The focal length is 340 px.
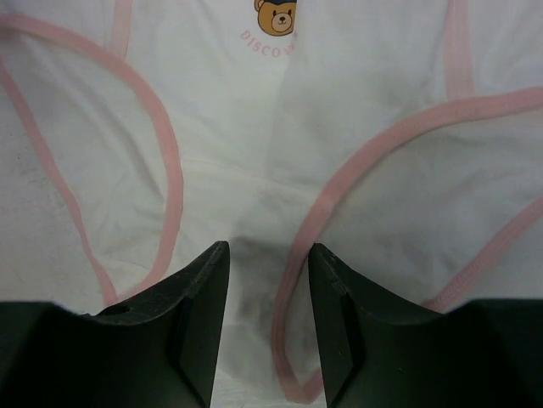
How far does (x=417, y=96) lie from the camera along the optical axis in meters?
0.138

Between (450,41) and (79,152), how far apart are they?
18.7cm

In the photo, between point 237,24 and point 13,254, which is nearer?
point 237,24

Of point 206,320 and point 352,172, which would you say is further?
point 352,172

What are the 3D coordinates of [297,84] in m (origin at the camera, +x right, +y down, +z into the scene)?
(0.012, -0.053, 0.150)

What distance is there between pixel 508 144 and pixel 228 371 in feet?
0.544

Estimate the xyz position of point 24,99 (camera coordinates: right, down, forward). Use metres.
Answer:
(-0.138, -0.058, 0.186)

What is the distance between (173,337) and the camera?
0.227 ft

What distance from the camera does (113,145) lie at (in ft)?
0.575

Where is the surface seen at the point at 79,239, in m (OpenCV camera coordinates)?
(-0.107, 0.020, 0.187)

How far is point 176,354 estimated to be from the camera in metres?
0.071

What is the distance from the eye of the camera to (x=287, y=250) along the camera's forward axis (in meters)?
0.158

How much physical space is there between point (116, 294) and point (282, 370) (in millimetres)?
99

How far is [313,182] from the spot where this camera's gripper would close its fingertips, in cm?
3.6

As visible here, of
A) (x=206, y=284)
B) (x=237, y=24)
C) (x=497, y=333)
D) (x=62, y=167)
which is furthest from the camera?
(x=62, y=167)

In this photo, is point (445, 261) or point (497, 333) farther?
point (445, 261)

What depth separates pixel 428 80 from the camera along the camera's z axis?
0.449ft

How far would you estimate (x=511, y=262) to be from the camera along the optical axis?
13.6cm

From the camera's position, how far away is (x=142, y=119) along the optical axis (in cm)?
17.0

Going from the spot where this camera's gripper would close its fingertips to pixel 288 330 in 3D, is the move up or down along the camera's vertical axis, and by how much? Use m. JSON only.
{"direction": "down", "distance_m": 0.043}

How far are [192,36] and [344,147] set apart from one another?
90 mm

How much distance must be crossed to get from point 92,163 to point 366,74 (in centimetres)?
14.6

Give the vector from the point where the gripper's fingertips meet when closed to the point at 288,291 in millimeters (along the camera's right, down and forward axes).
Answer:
(12, 23, 10)

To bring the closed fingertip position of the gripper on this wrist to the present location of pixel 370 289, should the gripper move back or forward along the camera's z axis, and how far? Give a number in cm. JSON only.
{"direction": "back", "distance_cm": 6.0}

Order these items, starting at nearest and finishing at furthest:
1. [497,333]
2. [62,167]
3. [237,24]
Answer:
1. [497,333]
2. [237,24]
3. [62,167]

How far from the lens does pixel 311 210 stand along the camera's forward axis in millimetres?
154
